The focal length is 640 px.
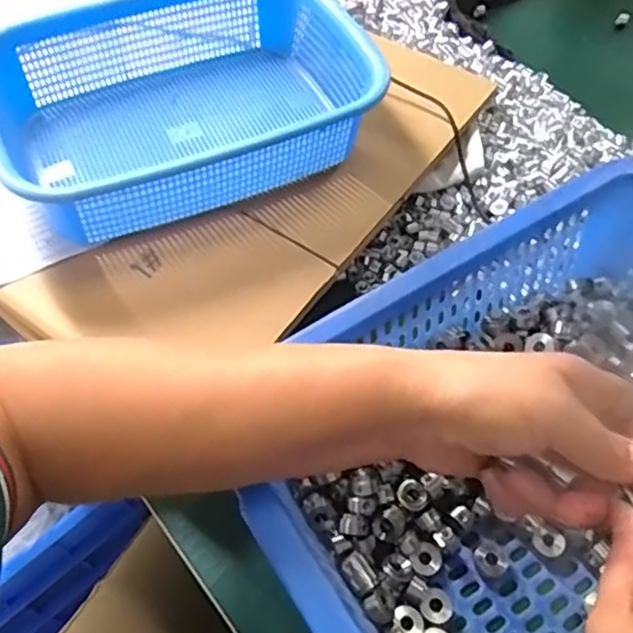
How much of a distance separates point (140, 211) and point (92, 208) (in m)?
0.037

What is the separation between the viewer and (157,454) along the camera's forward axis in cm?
29.9

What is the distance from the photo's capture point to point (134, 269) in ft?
1.489

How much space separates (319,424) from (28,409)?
0.434ft

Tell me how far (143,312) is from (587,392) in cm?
27.7

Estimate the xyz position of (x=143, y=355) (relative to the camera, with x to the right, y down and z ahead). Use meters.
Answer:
(-0.084, 0.019, 0.304)

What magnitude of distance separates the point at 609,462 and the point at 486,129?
36.7 centimetres

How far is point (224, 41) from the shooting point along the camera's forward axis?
569 mm

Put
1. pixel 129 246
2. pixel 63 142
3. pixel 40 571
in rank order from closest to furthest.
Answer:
pixel 129 246, pixel 63 142, pixel 40 571

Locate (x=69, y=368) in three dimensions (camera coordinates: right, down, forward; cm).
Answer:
(-11.7, 2.4, 29.3)

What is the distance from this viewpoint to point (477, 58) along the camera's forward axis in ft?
2.120

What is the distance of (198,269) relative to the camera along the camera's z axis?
45.2 centimetres

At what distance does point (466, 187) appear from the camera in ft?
1.801

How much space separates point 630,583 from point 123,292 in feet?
1.103

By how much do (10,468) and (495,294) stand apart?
334 millimetres

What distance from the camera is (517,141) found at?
1.883 ft

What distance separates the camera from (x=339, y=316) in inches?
15.54

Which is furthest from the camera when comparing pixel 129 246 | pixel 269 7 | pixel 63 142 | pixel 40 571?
pixel 40 571

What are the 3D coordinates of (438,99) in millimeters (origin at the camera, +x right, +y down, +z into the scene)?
(103, -185, 557)

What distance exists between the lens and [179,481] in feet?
1.036

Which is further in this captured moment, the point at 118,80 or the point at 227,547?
the point at 118,80

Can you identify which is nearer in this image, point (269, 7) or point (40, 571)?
point (269, 7)

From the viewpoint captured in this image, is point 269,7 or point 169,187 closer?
point 169,187
